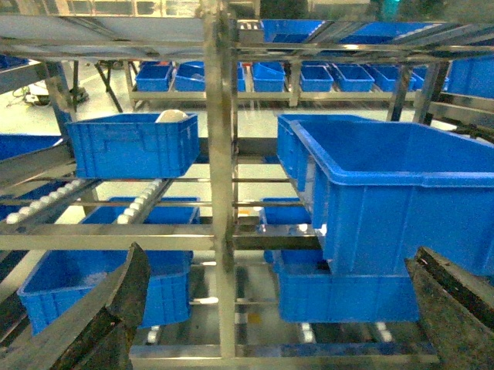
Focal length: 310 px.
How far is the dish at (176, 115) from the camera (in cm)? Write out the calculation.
Physical size ≈ 10.7 cm
Opposite edges: (159, 116), (186, 115)
Size in pixels = √((186 − 159)² + (116 − 115)²) = 27 px
Distance = focal length × physical size / size in pixels = 310 × 10.7 / 27 = 122.9 cm
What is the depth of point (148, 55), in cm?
91.6
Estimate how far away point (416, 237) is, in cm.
45.5
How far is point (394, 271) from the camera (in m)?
0.478
